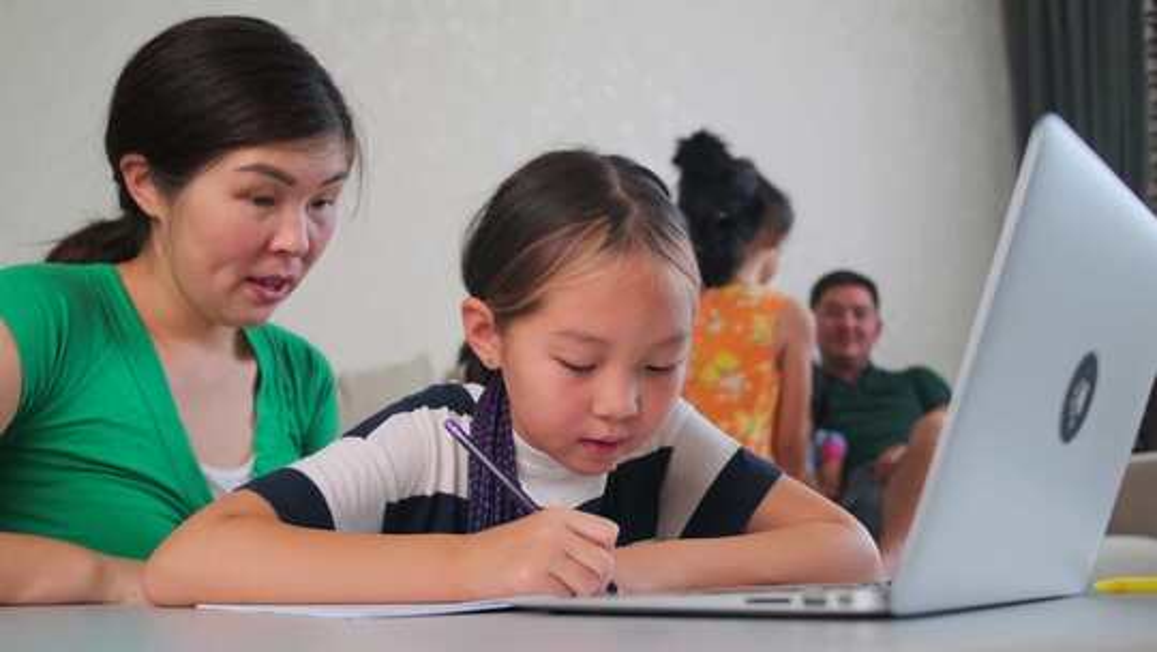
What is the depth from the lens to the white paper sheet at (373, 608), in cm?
81.4
